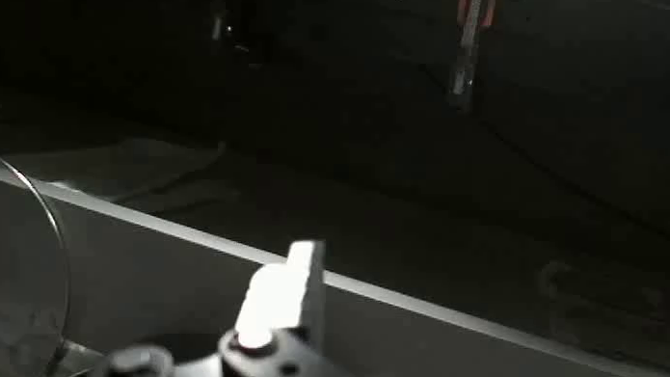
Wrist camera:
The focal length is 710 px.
- lens-to-surface at column 86, row 188 distance (centimeters): 66.7
- lens-to-surface at column 244, row 361 distance (centimeters): 11.2
- lens-to-surface at column 459, row 12 distance (centimeters): 55.8
- lens-to-surface at column 228, row 316 distance (centimeters): 59.0
- lens-to-surface at column 299, row 147 distance (centimeters): 84.7
- lens-to-surface at column 297, row 349 distance (centimeters): 11.4
- the surface at column 342, row 285 depth from viewpoint (centimeters): 53.6
